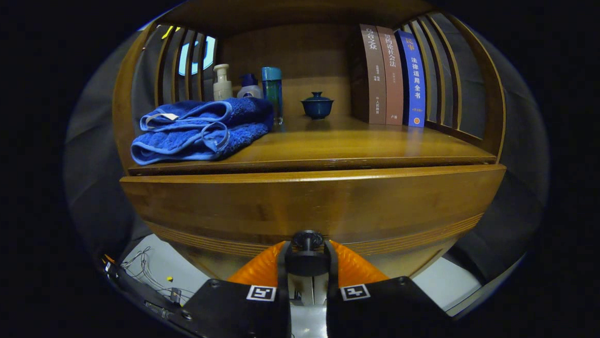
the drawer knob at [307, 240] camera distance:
12.0 centimetres
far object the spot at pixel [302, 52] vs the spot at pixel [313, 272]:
the spot at pixel [302, 52]
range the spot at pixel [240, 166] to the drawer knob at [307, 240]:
8.8 centimetres
